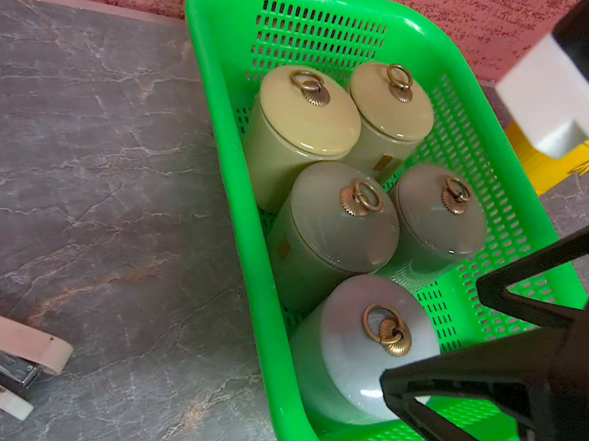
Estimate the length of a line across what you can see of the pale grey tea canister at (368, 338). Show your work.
True size ~ 8.9 cm
Endpoints: (319, 414), (402, 287)
Size in the image = sqrt((402 - 319)**2 + (414 - 287)**2) = 152 px
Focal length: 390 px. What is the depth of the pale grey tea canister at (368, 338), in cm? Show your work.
Depth = focal length * true size / size in the image = 390 * 8.9 / 152 = 22.8 cm
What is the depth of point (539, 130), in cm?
11.9
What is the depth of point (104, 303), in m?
0.26
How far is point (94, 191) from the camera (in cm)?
29.1
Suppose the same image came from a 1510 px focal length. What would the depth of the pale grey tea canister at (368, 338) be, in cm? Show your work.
Depth = focal length * true size / size in the image = 1510 * 8.9 / 152 = 88.4 cm
